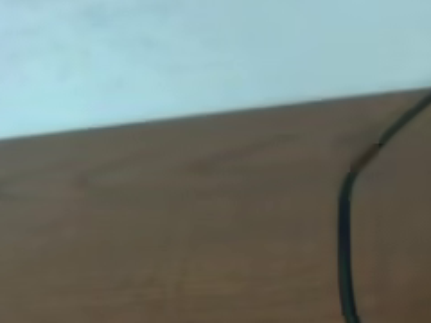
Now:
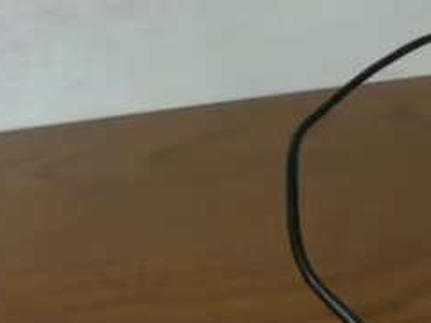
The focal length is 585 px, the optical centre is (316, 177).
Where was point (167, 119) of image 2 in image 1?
[207, 124]
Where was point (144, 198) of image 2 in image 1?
[183, 211]
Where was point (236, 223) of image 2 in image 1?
[277, 243]
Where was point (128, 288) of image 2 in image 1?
[165, 311]
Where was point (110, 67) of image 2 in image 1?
[150, 70]
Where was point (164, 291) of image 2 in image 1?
[202, 317]
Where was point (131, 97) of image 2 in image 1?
[171, 101]
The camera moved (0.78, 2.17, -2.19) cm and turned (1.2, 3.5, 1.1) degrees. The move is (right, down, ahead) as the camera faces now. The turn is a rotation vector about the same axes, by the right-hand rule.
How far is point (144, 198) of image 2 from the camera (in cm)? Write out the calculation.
In image 1: (183, 211)
Lens distortion: small
With the camera's turn undone = (183, 211) rotated by (-1.2, -3.5, -1.1) degrees = (145, 227)
Shift in y = 227 - 198 = 29 px
Pixels from centre = 227 - 177 = 50 px
Depth = (focal length * move down - pixels from centre * move ahead) / shift = (585 * 2.17 - 50 * (-2.19)) / 29 = (1269.45 - (-109.5)) / 29 = 1378.95 / 29 = 47.6 cm
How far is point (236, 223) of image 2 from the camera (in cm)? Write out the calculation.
In image 1: (277, 243)
Lens distortion: small
With the camera's turn undone = (277, 243) rotated by (-1.2, -3.5, -1.1) degrees = (242, 257)
Shift in y = 257 - 223 = 34 px
Pixels from centre = 257 - 177 = 80 px
Depth = (focal length * move down - pixels from centre * move ahead) / shift = (585 * 2.17 - 80 * (-2.19)) / 34 = (1269.45 - (-175.2)) / 34 = 1444.65 / 34 = 42.5 cm
